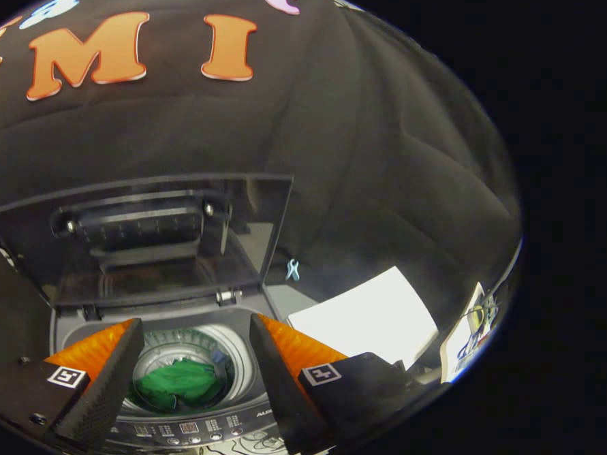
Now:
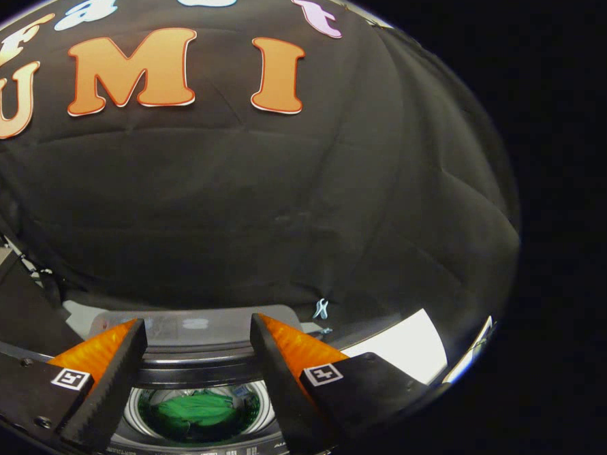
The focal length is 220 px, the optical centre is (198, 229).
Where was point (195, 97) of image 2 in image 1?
[146, 70]
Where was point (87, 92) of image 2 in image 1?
[44, 77]
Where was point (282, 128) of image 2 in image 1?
[233, 93]
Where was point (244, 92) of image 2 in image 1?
[194, 63]
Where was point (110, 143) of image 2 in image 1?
[67, 120]
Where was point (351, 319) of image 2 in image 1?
[320, 276]
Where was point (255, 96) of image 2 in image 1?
[205, 65]
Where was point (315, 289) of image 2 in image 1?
[283, 250]
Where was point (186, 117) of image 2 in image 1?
[138, 89]
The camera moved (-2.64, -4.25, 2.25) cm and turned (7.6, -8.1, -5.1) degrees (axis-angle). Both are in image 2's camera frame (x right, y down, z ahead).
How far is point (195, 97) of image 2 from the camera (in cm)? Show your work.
Match in image 1: (146, 70)
Lens distortion: too large to triangulate
Depth by eye ~ 48.2 cm
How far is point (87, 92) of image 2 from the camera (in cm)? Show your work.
Match in image 1: (44, 77)
Lens distortion: too large to triangulate
Depth by eye ~ 42.6 cm
